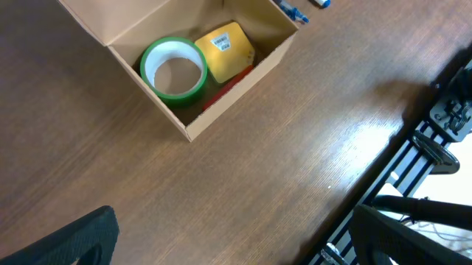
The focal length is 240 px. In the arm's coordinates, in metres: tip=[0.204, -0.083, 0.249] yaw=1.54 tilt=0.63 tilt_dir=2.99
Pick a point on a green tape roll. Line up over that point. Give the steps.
Green tape roll: pixel (171, 48)
Going straight down, the gripper lands at: (218, 185)
Gap right in the picture ≈ -0.074 m
Gap up in the picture ≈ 0.197 m
Picture right, in the arm's axes = (cos(yaw), sin(yaw)) = (cos(1.54), sin(1.54)) = (0.031, 1.000)
Picture up, in the arm's axes = (-sin(yaw), cos(yaw)) = (-1.000, 0.031)
Move = gap right × picture right + gap up × picture up = -0.074 × (0.031, 1.000) + 0.197 × (-1.000, 0.031) = (-0.199, -0.068) m
Goal = tip + move = (0.204, -0.083) + (-0.199, -0.068) = (0.005, -0.151) m
Length of the move = √((-0.199)² + (-0.068)²) = 0.210 m
Lined up before moving (within 0.02 m)? 0.210 ≥ 0.02, so no
